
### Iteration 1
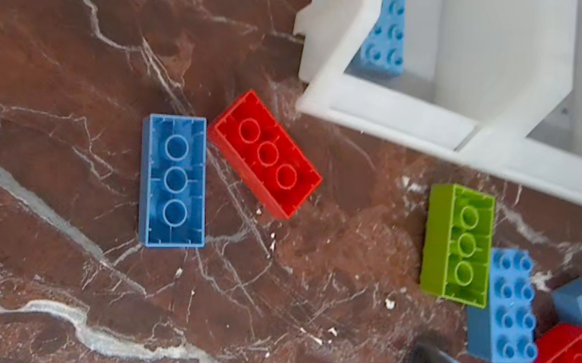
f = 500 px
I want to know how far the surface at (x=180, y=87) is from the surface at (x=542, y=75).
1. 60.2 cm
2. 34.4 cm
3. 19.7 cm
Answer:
3

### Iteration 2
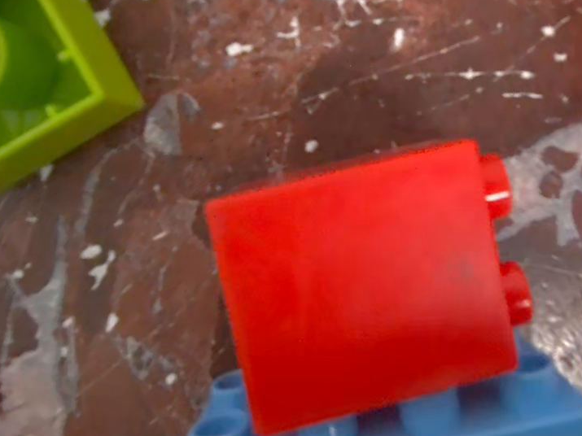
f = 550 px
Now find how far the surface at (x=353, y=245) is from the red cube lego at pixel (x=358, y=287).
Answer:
0.6 cm
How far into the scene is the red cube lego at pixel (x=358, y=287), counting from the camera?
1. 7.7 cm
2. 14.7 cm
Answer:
1
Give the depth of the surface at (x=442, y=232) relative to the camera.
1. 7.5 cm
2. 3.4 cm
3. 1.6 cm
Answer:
1
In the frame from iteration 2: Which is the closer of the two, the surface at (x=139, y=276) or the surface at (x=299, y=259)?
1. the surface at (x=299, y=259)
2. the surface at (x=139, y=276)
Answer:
1
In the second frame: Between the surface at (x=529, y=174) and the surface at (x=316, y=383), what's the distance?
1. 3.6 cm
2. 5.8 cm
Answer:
2

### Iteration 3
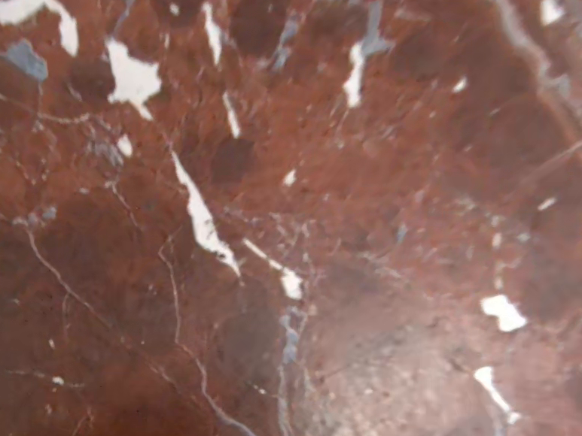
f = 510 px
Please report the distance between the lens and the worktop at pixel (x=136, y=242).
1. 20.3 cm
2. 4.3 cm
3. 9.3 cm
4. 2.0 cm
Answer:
3
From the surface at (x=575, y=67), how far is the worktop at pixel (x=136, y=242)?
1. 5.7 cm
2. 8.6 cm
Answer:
2
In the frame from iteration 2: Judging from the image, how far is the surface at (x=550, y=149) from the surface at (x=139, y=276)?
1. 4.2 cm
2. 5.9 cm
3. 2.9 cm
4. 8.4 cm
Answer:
4

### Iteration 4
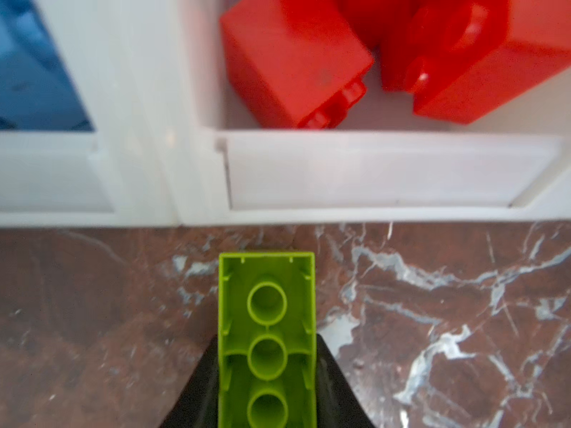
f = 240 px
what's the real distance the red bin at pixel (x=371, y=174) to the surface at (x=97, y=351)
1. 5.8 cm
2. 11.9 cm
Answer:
2
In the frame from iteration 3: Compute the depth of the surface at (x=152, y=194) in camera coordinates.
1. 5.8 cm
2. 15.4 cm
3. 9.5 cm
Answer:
3
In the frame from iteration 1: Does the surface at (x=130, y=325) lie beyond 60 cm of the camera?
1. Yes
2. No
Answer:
2
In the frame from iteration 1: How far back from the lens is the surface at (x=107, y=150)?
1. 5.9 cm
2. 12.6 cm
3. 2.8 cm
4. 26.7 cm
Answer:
4
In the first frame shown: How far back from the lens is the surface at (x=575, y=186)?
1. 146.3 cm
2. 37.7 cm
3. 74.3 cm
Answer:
2
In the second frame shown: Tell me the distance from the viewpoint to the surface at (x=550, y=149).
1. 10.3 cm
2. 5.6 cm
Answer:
1
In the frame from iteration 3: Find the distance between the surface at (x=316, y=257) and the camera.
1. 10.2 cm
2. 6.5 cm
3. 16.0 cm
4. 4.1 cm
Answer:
1
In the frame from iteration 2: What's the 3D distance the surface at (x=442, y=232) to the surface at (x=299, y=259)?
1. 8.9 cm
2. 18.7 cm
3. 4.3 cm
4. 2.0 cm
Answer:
4
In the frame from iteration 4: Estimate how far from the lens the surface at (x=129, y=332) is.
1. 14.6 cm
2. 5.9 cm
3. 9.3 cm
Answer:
3
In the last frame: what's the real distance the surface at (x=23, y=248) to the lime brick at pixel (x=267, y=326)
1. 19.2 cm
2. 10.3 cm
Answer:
2
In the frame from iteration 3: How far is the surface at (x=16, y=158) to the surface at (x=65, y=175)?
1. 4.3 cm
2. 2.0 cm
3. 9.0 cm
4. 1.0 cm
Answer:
4
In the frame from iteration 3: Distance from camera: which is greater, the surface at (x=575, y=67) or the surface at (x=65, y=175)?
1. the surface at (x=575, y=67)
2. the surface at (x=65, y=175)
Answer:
1
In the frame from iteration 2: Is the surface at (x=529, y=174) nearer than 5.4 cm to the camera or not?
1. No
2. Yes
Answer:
1
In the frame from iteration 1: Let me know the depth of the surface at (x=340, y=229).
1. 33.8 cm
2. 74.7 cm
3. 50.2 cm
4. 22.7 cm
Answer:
1
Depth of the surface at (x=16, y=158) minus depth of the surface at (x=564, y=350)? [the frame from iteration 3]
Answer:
-2.4 cm
